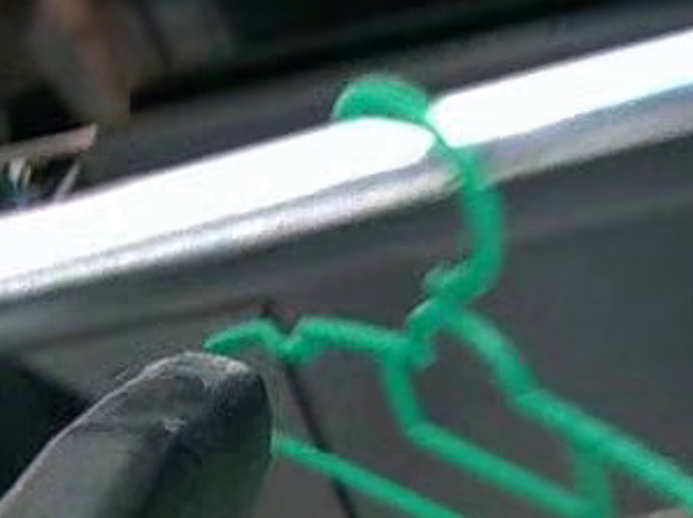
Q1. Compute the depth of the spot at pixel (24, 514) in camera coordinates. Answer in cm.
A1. About 6.9 centimeters.

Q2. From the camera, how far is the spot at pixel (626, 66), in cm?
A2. Roughly 18.8 centimeters from the viewpoint.

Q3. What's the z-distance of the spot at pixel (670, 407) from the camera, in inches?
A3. It's roughly 30.4 inches from the lens.

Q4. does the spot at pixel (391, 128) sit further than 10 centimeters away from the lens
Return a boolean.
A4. true

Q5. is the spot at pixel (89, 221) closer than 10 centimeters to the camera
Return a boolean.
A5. false

